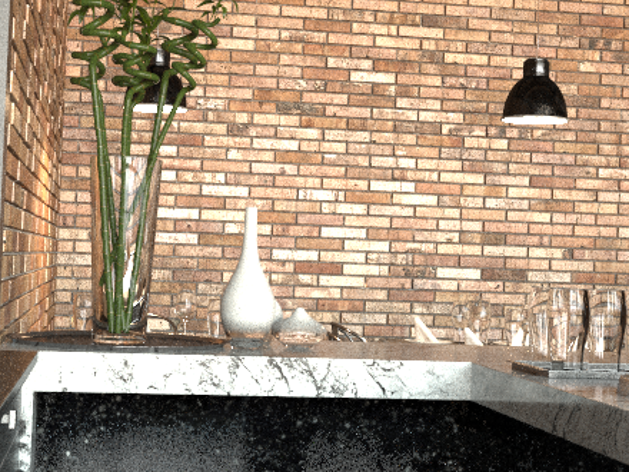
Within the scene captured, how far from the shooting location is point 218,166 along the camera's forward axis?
24.4 feet

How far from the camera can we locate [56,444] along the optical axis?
11.1 ft

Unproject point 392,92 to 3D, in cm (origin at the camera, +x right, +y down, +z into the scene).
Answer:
(47, -86, 761)

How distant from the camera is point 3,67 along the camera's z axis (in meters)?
3.17

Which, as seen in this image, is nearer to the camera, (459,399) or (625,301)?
(625,301)

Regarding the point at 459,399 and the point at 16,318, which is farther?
the point at 16,318

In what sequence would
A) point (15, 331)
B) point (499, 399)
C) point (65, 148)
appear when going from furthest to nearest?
1. point (65, 148)
2. point (15, 331)
3. point (499, 399)

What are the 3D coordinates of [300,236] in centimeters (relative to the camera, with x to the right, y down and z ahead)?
(-8, 0, 753)

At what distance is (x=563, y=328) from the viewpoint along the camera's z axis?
120 inches

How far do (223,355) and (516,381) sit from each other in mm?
763

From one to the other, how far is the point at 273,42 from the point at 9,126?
13.7ft

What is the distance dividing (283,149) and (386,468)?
164 inches

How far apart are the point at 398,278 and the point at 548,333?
4.52 metres

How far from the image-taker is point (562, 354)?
3.04m

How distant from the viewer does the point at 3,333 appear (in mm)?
3562

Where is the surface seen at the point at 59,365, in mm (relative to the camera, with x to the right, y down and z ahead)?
(-640, 324, 3180)

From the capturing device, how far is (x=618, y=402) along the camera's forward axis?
2.47 metres

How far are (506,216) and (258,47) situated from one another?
71.6 inches

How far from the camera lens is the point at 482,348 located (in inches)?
155

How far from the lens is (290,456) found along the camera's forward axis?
347 cm

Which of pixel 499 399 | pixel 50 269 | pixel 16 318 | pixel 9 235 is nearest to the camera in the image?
pixel 499 399

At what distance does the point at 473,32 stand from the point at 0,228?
499 centimetres

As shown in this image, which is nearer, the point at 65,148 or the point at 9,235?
the point at 9,235
